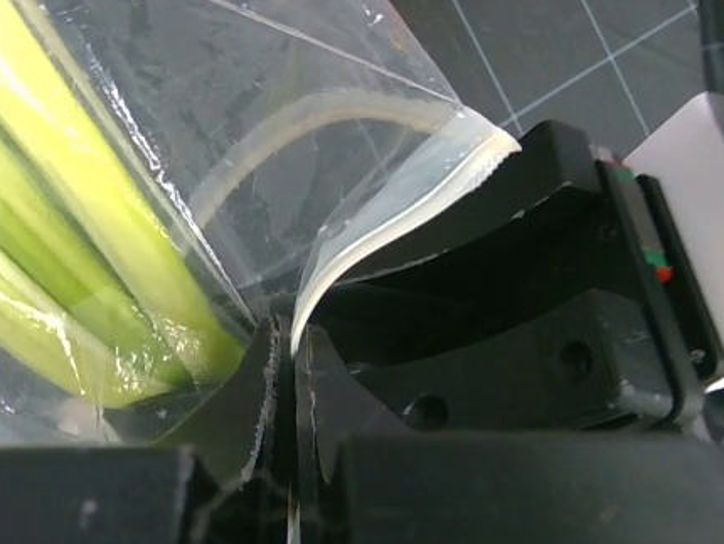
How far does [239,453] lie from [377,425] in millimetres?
20

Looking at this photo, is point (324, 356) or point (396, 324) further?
point (396, 324)

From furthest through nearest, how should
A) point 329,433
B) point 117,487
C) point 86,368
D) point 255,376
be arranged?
1. point 86,368
2. point 255,376
3. point 329,433
4. point 117,487

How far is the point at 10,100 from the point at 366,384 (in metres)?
0.10

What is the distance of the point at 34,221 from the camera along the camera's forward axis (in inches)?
6.04

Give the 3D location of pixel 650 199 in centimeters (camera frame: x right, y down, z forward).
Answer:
(6.2, -1.6, 14.6)

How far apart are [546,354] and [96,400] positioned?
11.0cm

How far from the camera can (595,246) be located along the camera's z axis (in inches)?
5.59

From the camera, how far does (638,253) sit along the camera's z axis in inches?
5.25

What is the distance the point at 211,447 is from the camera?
81 millimetres

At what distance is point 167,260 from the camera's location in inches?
6.37

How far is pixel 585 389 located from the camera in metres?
0.12

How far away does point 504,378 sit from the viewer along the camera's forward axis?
0.13 metres

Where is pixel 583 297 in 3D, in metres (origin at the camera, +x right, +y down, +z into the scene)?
(0.040, 0.005, 0.124)

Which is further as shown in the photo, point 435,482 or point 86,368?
point 86,368

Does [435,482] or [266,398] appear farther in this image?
[266,398]

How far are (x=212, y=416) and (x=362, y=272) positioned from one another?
3.03 inches

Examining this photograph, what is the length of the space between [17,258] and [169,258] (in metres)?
0.04

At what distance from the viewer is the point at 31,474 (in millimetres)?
33

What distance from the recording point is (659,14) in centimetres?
49.9

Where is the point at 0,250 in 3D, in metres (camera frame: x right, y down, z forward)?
(-0.088, -0.005, 0.154)

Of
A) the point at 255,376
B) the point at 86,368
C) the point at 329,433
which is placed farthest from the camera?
the point at 86,368
